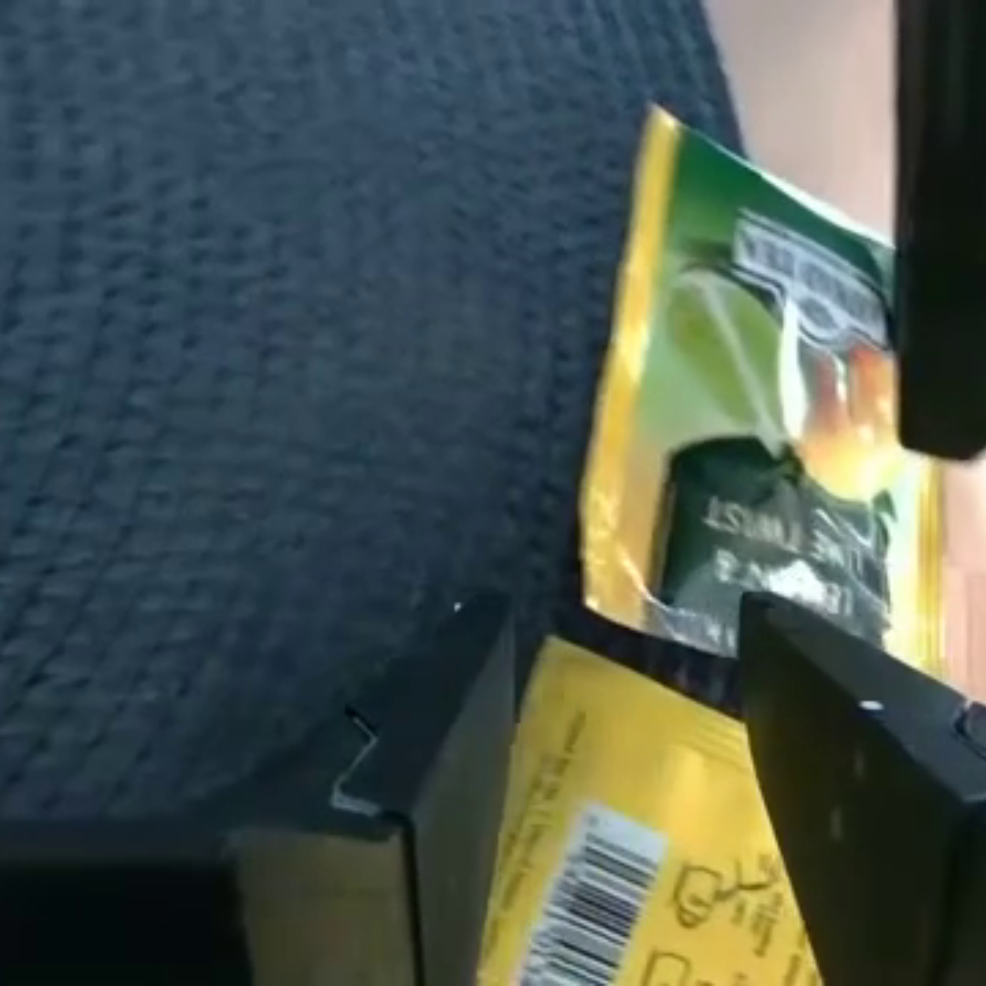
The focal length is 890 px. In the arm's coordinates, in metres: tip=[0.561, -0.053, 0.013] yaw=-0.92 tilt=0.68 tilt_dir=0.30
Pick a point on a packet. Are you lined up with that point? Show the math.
Packet: pixel (639, 888)
Going straight down, the gripper lands at: (615, 646)
Offset right in the image ≈ 0.002 m
Offset up in the image ≈ -0.029 m
Image right, in the arm's axes = (cos(yaw), sin(yaw)) = (cos(-0.92), sin(-0.92)) = (0.606, -0.796)
Image up, in the arm's axes = (-sin(yaw), cos(yaw)) = (0.796, 0.606)
Move = offset right × image right + offset up × image up = 0.002 × (0.606, -0.796) + (-0.029) × (0.796, 0.606) = (-0.022, -0.019) m
New position = tip + move = (0.561, -0.053) + (-0.022, -0.019) = (0.539, -0.072) m
Distance to move = √((-0.022)² + (-0.019)²) = 0.029 m
Lined up (within 0.02 m)? 0.029 ≥ 0.02, so no
